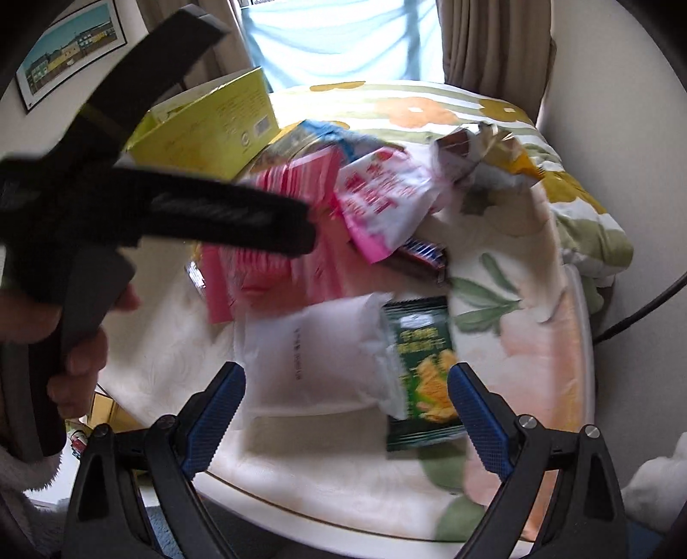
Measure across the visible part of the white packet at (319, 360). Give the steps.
True span ≈ 6.4 cm
Opposite edges: (314, 305), (324, 414)
Span in pixels = sqrt((324 - 314)^2 + (414 - 305)^2) = 109 px
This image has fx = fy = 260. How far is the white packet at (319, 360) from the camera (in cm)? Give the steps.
Depth = focal length * true span / span in pixels = 260 * 6.4 / 109 = 15.3 cm
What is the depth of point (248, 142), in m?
0.291
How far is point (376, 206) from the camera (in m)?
0.194
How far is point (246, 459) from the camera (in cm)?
13.8
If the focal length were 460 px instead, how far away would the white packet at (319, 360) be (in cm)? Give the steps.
Depth = focal length * true span / span in pixels = 460 * 6.4 / 109 = 27.0 cm
